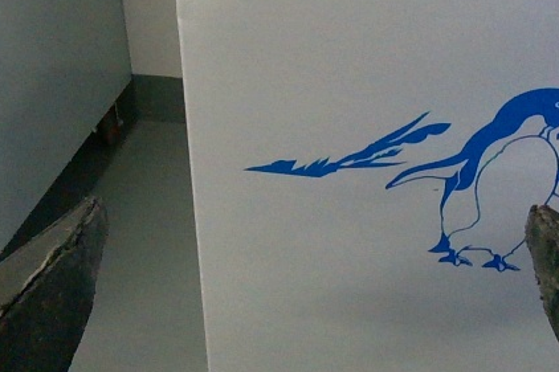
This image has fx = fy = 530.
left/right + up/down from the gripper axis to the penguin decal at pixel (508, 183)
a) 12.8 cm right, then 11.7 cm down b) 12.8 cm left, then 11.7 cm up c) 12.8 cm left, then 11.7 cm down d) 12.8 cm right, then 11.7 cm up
a)
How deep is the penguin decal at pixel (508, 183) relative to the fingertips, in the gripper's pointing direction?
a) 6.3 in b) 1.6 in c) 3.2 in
a)
